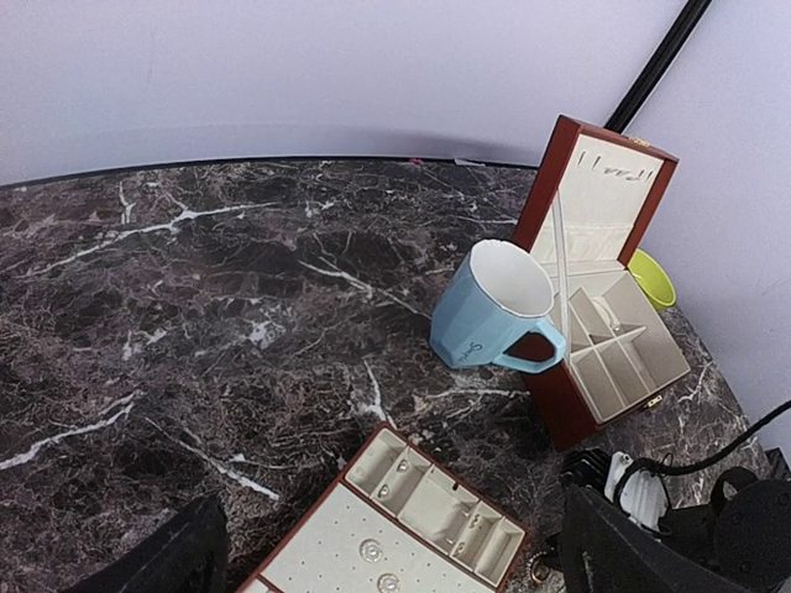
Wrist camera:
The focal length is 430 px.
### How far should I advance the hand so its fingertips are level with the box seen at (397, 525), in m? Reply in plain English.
Ignoring sideways offset, the box seen at (397, 525) is ahead of the fingertips along the approach axis by 0.121 meters.

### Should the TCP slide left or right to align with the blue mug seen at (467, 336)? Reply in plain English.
To reach the blue mug seen at (467, 336), the hand has to go right.

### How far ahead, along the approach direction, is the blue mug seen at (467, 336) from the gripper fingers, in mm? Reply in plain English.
The blue mug seen at (467, 336) lies ahead of the gripper tips, along the gripper axis, by 243 millimeters.

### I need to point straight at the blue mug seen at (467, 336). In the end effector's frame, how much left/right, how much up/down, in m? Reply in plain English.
Aligning the claw with the blue mug seen at (467, 336) in the gripper's frame takes 0.065 meters right and 0.083 meters down.

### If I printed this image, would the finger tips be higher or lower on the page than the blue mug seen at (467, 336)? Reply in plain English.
The finger tips are lower in the image.

